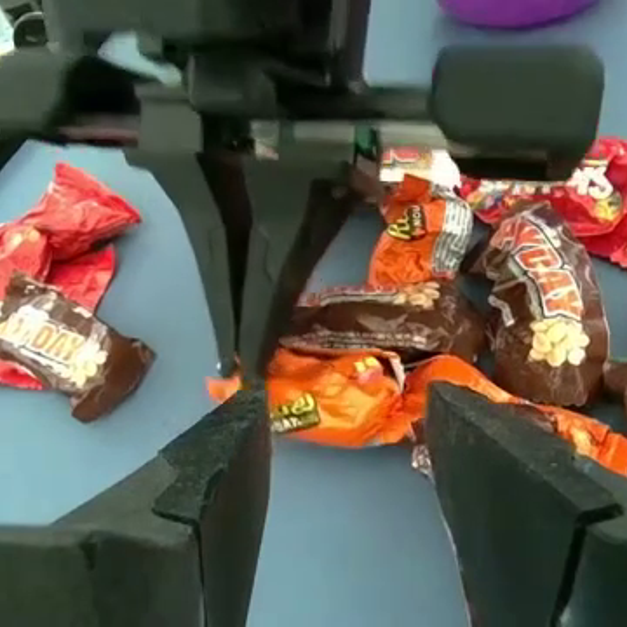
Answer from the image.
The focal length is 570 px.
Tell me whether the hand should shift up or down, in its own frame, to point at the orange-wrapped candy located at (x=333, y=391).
Down.

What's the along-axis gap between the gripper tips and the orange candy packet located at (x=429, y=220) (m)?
~0.129 m.

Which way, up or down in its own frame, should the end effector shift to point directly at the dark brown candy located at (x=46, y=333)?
Down.

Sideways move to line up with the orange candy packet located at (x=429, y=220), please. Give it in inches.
Right 1.7 in.

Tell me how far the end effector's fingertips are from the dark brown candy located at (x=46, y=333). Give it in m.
~0.179 m.

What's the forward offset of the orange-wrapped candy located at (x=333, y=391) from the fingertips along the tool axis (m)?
~0.065 m.

